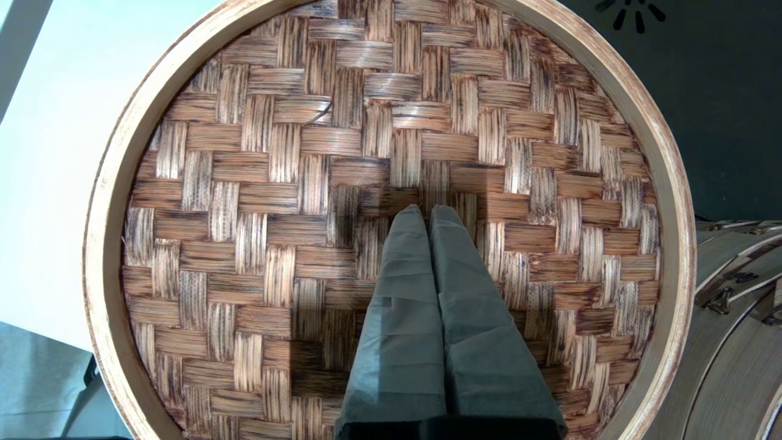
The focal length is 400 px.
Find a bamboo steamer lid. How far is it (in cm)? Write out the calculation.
Pixel: (269, 202)
Endpoints: (88, 219), (691, 219)
Size in the image = 691 - 88 = 603 px
Physical size: about 24.0 cm
Distance = focal length * physical size / size in the image = 400 * 24.0 / 603 = 15.9 cm
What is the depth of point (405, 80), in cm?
15.9
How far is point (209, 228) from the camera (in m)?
0.156
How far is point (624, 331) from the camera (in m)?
0.172
